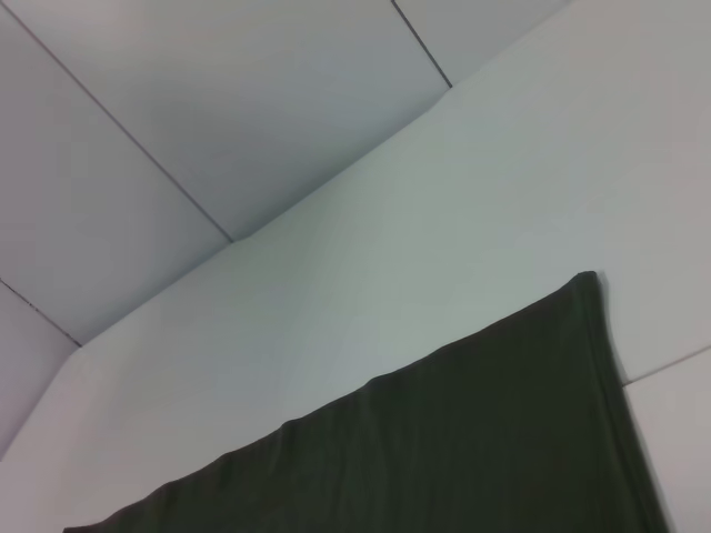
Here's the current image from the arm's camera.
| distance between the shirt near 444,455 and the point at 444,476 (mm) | 15 |
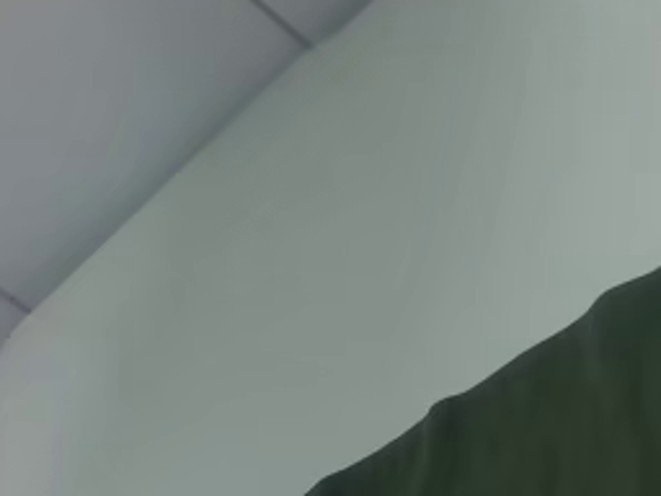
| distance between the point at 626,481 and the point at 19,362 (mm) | 831 |
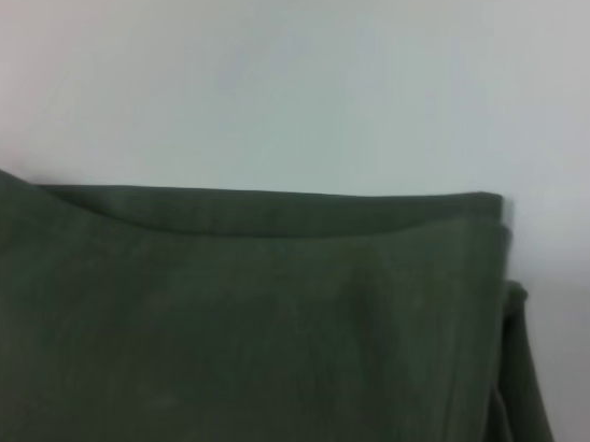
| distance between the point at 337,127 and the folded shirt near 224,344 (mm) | 112 |
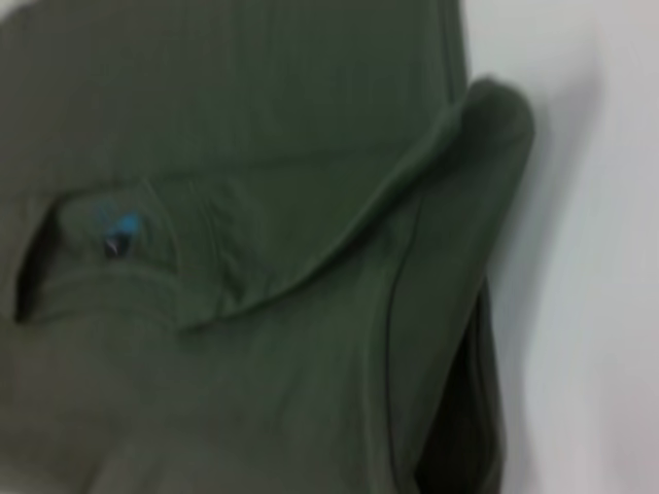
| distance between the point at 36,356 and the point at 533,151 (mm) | 324 |
